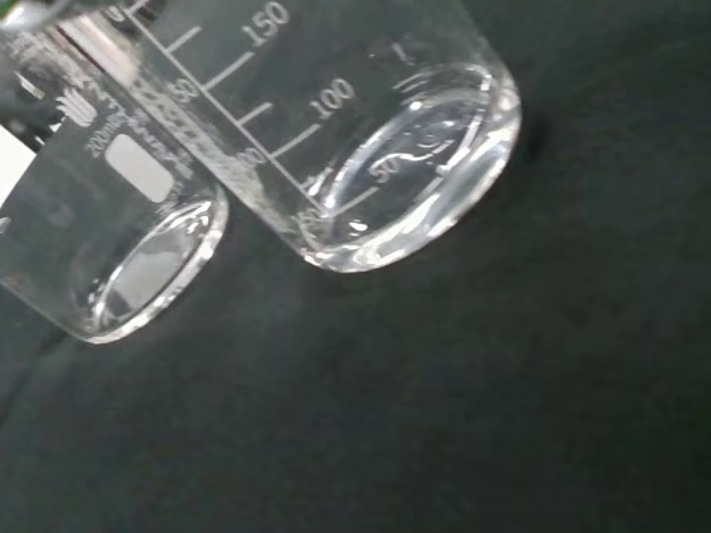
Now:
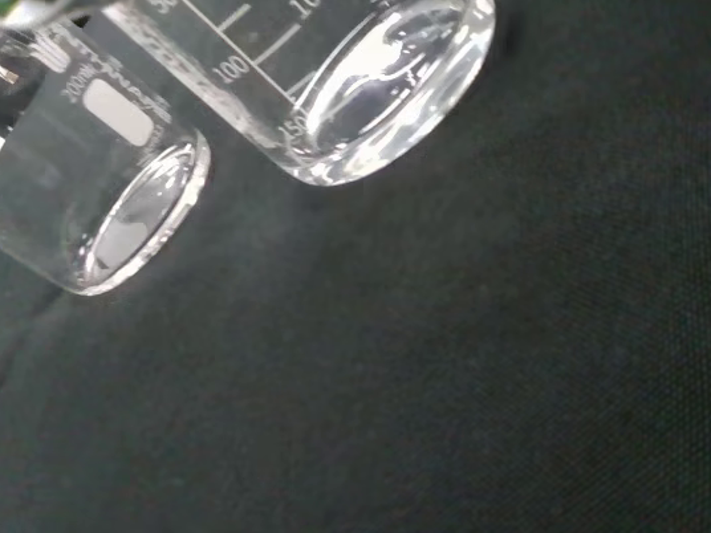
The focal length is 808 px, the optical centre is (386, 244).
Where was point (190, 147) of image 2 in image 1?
[209, 204]
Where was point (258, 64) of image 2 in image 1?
[274, 157]
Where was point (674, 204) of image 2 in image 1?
[685, 369]
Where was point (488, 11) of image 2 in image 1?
[513, 110]
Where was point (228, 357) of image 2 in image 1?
[223, 443]
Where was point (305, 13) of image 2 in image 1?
[326, 114]
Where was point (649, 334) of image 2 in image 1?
[648, 515]
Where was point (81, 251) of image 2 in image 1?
[91, 297]
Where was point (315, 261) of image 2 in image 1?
[318, 353]
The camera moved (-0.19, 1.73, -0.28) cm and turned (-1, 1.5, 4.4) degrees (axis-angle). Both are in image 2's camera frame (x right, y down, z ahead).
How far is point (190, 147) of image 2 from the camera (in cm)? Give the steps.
In image 1: (209, 204)
Lens distortion: small
With the camera's turn undone = (209, 204) rotated by (1, -1.5, -4.4) degrees = (183, 204)
Disparity in y = 204 - 147 = 57 px
Pixels from centre = 204 - 244 = -40 px
Depth = (focal length · move down - pixels from centre · move ahead) / disparity = (808 · 1.73 - (-40) · (-0.28)) / 57 = (1397.84 - 11.2) / 57 = 1386.64 / 57 = 24.3 cm
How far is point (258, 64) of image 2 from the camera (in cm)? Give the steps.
In image 1: (274, 157)
Lens distortion: small
With the camera's turn undone = (274, 157) rotated by (1, -1.5, -4.4) degrees = (245, 152)
Disparity in y = 152 - 64 = 88 px
Pixels from centre = 152 - 244 = -92 px
Depth = (focal length · move down - pixels from centre · move ahead) / disparity = (808 · 1.73 - (-92) · (-0.28)) / 88 = (1397.84 - 25.76) / 88 = 1372.08 / 88 = 15.6 cm
